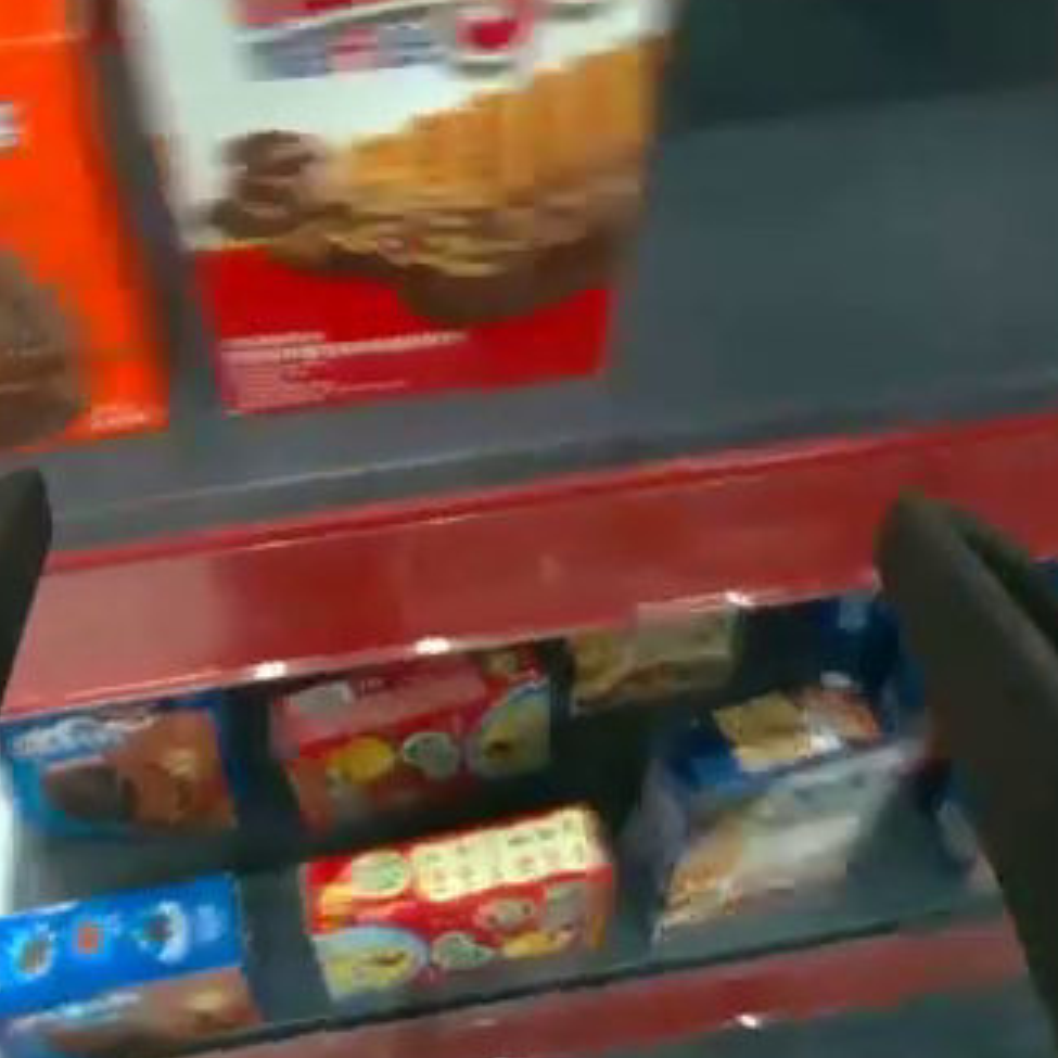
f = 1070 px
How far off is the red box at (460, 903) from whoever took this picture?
About 0.495 m
